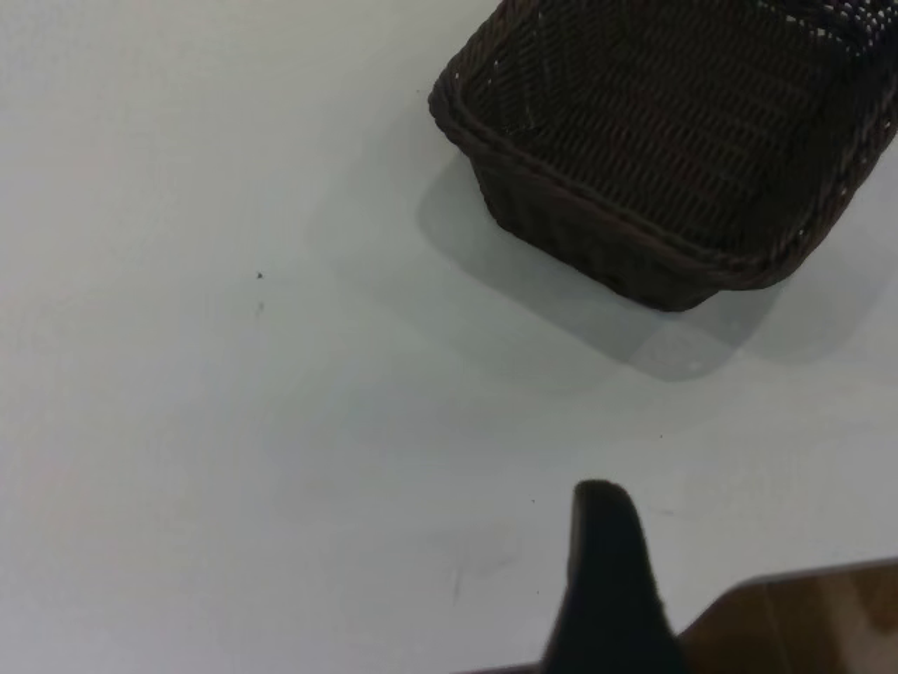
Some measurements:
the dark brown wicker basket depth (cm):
51.9
